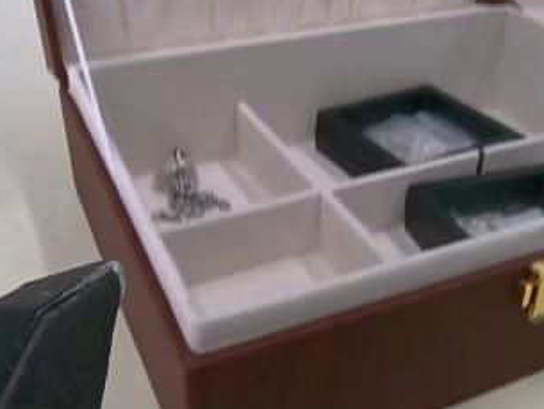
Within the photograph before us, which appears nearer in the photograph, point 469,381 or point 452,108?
point 469,381

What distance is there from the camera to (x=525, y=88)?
0.342 meters

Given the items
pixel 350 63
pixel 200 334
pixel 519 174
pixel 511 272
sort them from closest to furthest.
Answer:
pixel 200 334, pixel 511 272, pixel 519 174, pixel 350 63

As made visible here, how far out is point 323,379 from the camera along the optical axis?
0.174 meters

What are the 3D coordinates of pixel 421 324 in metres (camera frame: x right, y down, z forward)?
(0.039, 0.031, 0.180)

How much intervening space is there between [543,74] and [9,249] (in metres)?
0.248

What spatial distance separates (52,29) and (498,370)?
213 mm

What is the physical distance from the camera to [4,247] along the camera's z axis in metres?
0.275

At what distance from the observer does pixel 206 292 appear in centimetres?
24.2

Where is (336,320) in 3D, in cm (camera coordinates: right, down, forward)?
(1.5, 2.8, 16.7)

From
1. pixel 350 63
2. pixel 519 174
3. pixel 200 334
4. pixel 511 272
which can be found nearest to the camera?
pixel 200 334

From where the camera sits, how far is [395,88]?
340 mm

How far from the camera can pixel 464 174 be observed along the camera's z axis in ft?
0.914

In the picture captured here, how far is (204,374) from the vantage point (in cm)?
15.7

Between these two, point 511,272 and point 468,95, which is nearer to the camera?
point 511,272

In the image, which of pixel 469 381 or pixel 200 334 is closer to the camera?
pixel 200 334

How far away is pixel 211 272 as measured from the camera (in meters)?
0.245

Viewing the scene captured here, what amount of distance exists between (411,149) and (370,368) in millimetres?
152

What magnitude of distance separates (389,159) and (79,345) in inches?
8.62

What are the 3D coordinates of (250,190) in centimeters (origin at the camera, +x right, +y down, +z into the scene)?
(-0.9, -0.6, 29.9)

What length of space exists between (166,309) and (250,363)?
0.080 feet

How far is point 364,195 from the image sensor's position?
0.855 ft

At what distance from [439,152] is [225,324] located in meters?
0.180
